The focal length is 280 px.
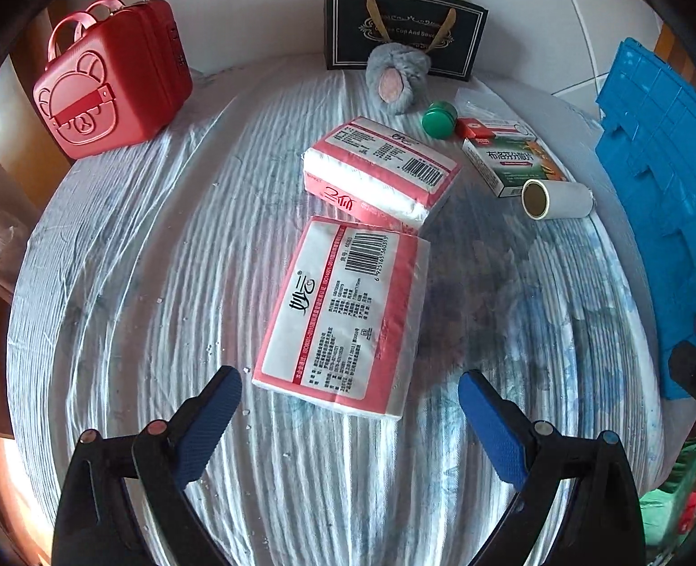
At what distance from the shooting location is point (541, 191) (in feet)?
0.76

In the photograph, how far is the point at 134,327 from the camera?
18.6 cm

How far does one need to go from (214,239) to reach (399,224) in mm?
160

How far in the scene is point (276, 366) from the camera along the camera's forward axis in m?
0.14

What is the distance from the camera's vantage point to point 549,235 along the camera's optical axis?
245mm

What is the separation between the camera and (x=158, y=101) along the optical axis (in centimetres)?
24.8

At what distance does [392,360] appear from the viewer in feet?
0.46

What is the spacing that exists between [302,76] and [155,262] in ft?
1.25

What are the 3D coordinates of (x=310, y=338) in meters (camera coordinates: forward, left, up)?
(0.144, 0.020, -0.030)

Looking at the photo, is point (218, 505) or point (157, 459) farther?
point (218, 505)

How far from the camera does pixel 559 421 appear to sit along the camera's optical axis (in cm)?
16.3

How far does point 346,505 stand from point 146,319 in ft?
0.71

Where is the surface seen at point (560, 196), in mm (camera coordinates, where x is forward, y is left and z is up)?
(224, -230, 96)

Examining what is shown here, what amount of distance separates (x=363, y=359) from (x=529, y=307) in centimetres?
16.9

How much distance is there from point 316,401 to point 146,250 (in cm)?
22.0

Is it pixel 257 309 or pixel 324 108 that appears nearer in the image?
pixel 257 309

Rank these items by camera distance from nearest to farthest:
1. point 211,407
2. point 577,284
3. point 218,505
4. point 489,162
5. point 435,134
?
point 211,407
point 218,505
point 577,284
point 489,162
point 435,134

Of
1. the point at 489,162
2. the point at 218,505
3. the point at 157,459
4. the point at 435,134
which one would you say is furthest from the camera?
the point at 435,134

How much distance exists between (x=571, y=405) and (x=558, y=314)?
0.09 meters

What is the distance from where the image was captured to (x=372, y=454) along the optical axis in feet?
0.52

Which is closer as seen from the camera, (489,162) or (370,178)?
(370,178)

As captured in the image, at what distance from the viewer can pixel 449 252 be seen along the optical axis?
227 mm

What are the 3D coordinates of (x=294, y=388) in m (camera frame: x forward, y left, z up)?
(0.136, 0.028, -0.055)
